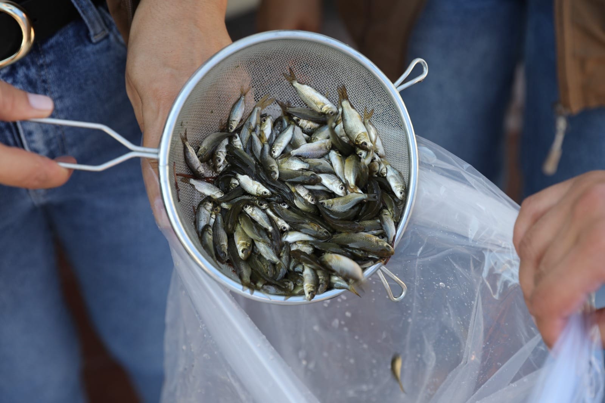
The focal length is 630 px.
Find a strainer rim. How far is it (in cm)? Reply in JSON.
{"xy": [172, 124], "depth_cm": 40.7}
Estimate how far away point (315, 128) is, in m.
0.490
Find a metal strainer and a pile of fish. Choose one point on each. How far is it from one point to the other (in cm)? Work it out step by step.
Metal strainer: pixel (267, 79), depth: about 49.9 cm
Pile of fish: pixel (297, 193), depth: about 46.1 cm
Gap across the image: about 9.5 cm
Depth gap = 49.9 - 46.1 = 3.8 cm
Distance = sqrt(gap across the image^2 + depth gap^2) = sqrt(9.5^2 + 3.8^2) = 10.2 cm
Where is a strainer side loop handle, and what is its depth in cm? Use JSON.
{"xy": [110, 132], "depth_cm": 38.1}
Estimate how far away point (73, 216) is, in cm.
54.0
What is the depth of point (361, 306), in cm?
53.5
